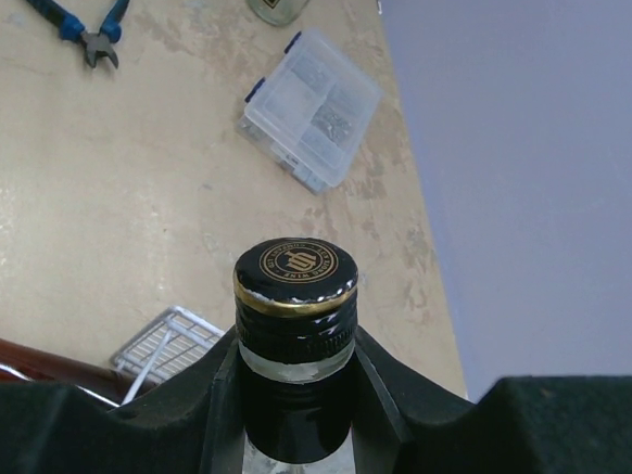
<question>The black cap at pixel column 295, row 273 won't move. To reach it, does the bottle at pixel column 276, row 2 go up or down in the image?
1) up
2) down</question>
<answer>2) down</answer>
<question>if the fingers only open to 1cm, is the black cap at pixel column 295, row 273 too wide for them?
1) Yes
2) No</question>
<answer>1) Yes</answer>
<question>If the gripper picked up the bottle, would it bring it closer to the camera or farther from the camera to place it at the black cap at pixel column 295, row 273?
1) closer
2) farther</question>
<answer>1) closer</answer>
